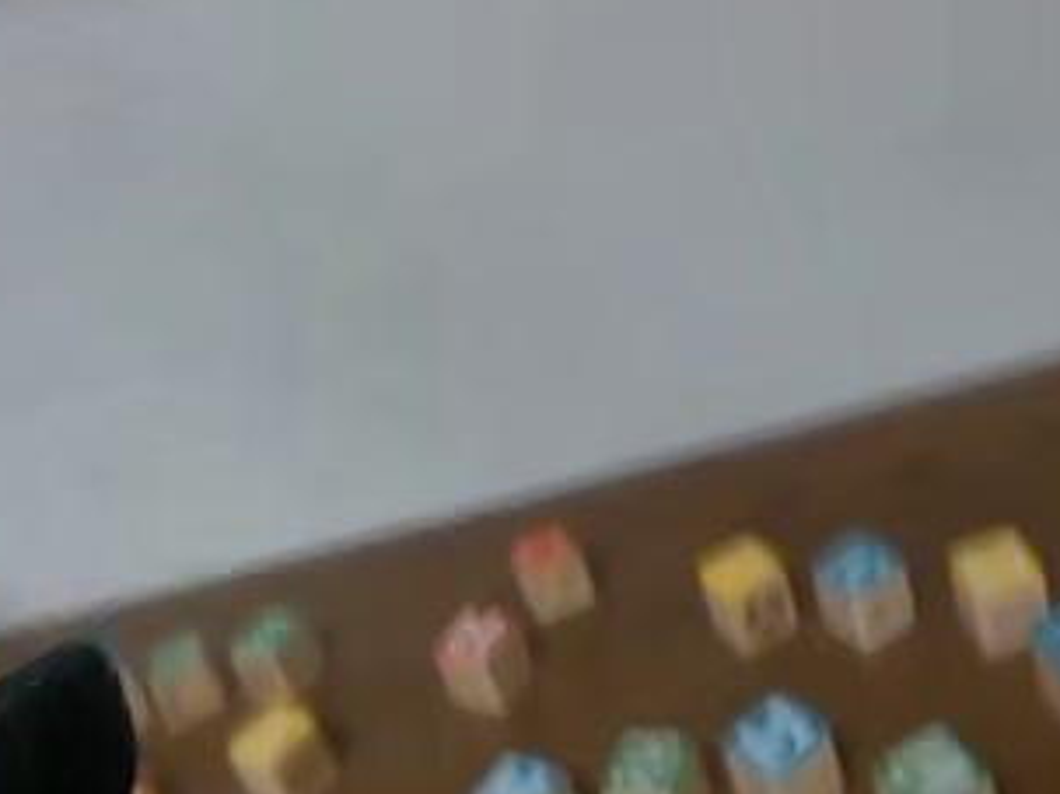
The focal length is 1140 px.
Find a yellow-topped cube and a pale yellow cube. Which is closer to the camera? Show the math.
Yellow-topped cube: at (743, 575), depth ≈ 50.9 cm
Pale yellow cube: at (1002, 589), depth ≈ 45.7 cm
Compare the depths: 45.7 < 50.9
Closer: pale yellow cube
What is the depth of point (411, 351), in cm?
64.7
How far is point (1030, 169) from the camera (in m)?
0.625
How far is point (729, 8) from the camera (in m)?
0.588
